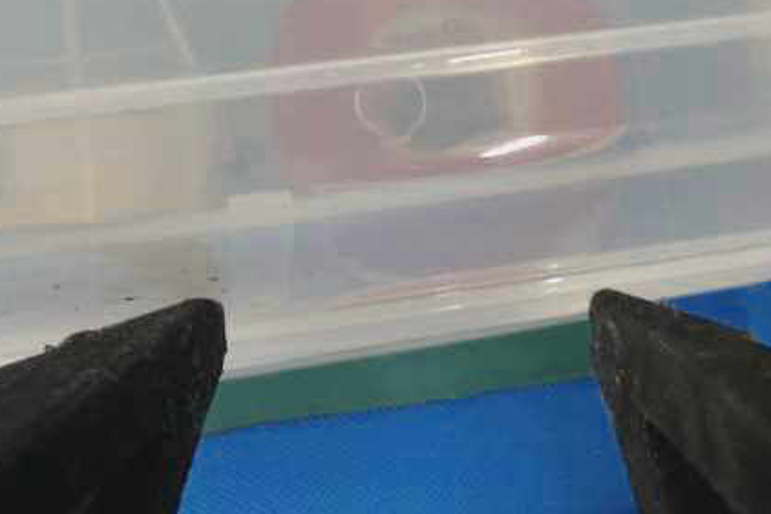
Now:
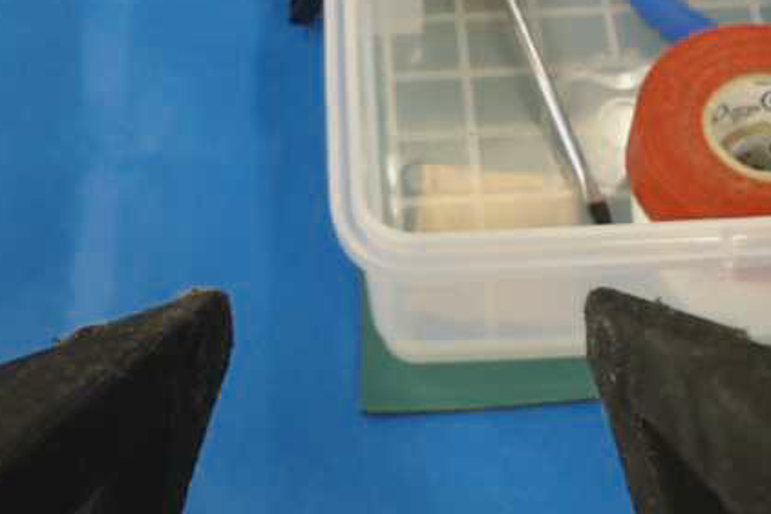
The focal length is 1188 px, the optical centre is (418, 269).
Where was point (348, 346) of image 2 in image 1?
out of view
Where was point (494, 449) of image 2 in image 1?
hidden
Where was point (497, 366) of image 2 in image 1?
hidden
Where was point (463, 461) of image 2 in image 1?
out of view
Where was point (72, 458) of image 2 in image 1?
on the gripper
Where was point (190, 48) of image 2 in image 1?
out of view
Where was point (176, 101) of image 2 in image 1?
out of view
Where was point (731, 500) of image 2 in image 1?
on the gripper
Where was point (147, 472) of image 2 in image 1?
on the gripper
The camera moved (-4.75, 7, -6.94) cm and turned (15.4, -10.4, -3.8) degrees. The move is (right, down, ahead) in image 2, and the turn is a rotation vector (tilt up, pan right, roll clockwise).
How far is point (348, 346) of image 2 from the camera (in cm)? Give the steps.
In image 1: out of view, so can't triangulate
Depth ≈ 35.1 cm
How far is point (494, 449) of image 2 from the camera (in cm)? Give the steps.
In image 1: hidden, so can't triangulate
Depth ≈ 33.4 cm
